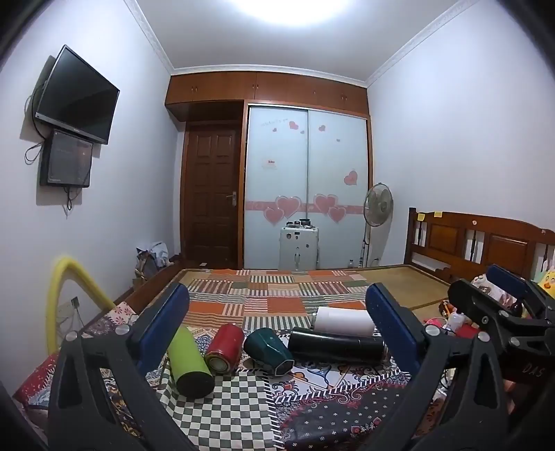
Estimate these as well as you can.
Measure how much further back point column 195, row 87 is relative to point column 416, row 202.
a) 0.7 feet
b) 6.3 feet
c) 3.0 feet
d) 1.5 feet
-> d
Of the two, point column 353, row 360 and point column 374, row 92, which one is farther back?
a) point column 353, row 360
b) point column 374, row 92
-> b
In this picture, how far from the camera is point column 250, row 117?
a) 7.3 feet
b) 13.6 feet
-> a
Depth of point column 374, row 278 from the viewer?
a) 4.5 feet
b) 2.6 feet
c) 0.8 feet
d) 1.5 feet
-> a
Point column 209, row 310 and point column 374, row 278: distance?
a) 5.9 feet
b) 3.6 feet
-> b
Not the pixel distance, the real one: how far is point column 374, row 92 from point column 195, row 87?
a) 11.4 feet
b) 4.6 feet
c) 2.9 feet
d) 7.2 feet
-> d
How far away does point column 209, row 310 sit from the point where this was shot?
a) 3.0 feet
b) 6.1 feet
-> a
